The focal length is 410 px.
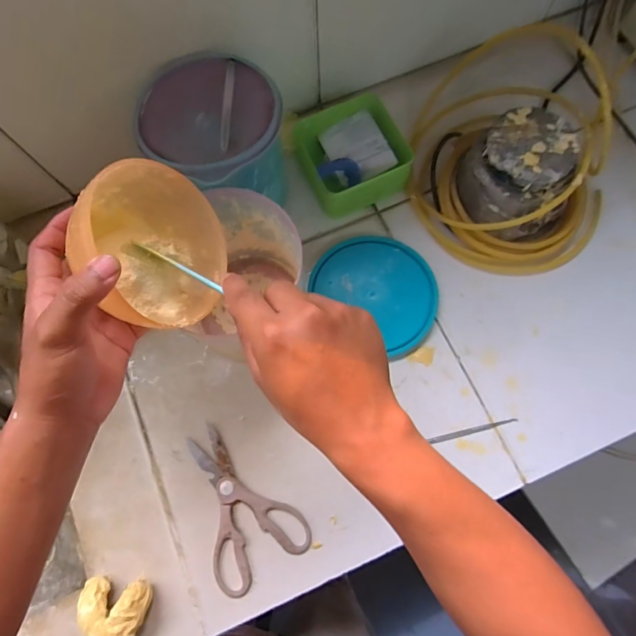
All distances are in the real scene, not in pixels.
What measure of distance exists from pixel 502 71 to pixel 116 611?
884mm

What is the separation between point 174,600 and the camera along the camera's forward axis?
0.458 metres

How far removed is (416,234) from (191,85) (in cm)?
33.9

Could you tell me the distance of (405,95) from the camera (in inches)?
25.30

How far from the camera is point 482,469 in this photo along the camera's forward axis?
0.500 m

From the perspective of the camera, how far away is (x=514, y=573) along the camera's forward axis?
0.251 meters

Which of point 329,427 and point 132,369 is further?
point 132,369

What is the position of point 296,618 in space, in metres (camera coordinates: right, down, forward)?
(-0.030, 0.419, 0.568)

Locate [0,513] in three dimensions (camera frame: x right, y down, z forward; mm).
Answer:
(-196, 121, 251)

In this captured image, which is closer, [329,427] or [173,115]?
[329,427]

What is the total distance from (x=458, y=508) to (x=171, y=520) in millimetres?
368

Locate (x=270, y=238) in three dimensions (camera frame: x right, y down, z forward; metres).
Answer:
(-0.060, -0.101, 0.518)

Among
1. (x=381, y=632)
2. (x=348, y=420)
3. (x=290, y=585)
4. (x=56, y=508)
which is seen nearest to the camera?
(x=348, y=420)

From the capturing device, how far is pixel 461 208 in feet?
1.797

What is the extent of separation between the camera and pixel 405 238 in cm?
57.7

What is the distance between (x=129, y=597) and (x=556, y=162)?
2.233 feet

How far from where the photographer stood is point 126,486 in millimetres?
496

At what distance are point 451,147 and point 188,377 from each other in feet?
1.573

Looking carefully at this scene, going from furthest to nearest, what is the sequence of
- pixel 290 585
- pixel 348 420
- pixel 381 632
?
pixel 381 632 → pixel 290 585 → pixel 348 420

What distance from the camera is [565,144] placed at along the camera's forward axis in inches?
19.01

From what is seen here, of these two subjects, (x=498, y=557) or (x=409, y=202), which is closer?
(x=498, y=557)

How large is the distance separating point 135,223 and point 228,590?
1.325 ft

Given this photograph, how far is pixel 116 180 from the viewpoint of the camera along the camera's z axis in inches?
11.79
